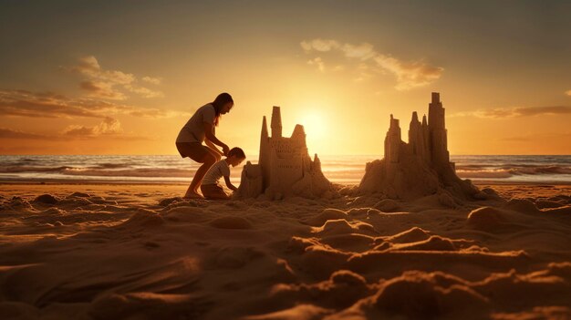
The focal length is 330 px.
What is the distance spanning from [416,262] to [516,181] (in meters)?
14.6

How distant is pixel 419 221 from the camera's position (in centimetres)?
352

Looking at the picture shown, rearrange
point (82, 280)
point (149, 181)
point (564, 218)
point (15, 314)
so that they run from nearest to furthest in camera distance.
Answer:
point (15, 314) → point (82, 280) → point (564, 218) → point (149, 181)

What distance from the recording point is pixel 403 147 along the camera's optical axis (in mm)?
5820

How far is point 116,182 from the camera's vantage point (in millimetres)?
12789

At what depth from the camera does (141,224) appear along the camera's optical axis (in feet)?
10.3

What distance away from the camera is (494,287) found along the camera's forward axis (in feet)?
5.41

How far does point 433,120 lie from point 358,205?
8.16 feet

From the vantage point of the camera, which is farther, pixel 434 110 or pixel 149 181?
pixel 149 181

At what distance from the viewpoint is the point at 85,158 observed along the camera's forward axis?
5128 centimetres

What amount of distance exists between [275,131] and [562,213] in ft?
14.2

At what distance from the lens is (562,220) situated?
10.5ft

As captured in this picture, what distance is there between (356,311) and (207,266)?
1031 mm

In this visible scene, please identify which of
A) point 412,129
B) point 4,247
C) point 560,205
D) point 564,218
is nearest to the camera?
point 4,247

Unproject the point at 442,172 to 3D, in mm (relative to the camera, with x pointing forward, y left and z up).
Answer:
(6137, -2962, -240)

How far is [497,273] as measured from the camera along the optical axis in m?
1.87

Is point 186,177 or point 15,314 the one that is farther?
point 186,177

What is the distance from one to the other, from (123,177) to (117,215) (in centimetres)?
1359

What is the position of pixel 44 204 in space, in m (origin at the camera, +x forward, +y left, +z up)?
(5.48, 4.06, -0.75)

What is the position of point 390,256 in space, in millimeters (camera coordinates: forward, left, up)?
(2096, -677, -621)

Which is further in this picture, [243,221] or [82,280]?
[243,221]

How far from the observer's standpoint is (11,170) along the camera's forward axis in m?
21.8

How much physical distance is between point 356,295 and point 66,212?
4302mm
